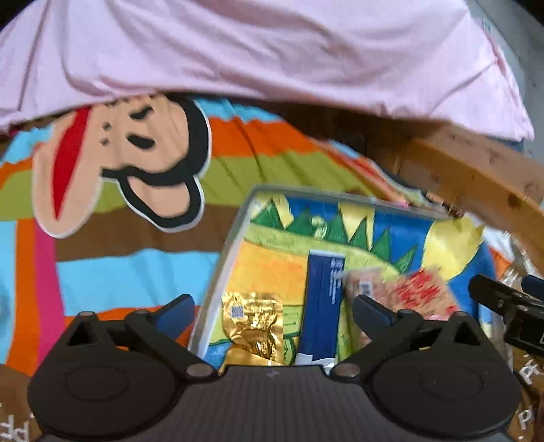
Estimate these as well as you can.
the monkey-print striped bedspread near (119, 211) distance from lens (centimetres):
26
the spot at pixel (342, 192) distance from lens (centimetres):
36
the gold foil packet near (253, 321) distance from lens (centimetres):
24
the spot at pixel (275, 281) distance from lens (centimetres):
28
